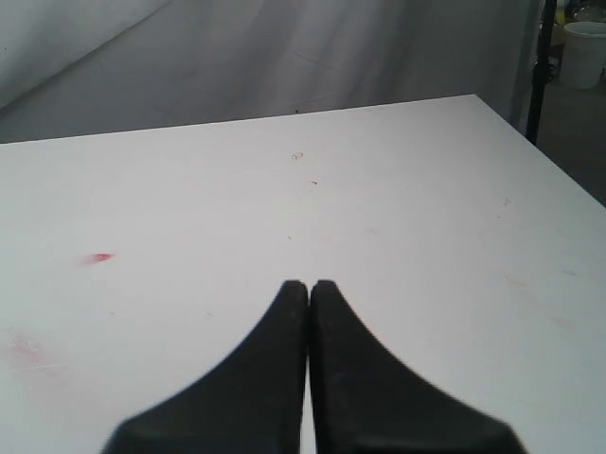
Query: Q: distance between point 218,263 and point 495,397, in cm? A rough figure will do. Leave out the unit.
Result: 24
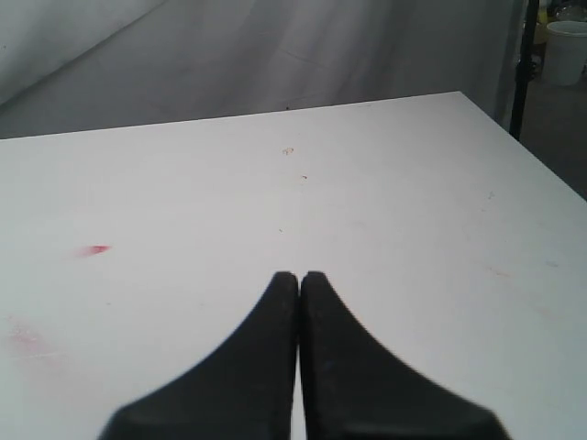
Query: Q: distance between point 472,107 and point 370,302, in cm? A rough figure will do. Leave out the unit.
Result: 41
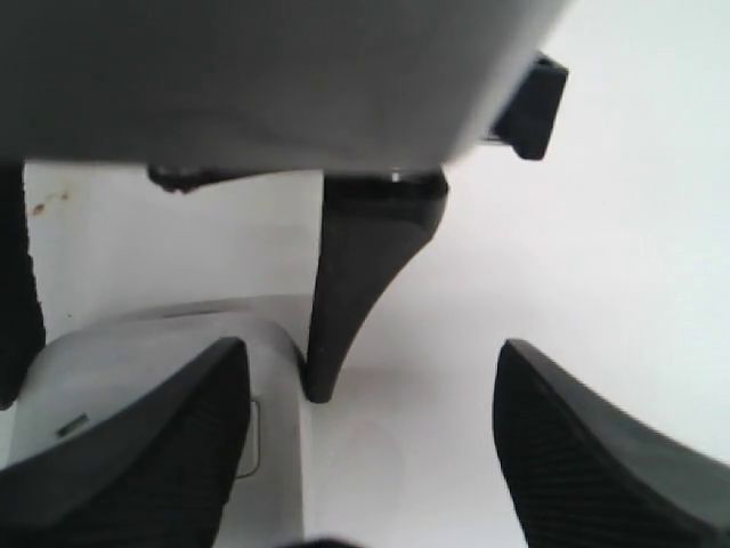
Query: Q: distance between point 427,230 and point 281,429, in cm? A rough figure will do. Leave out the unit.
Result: 7
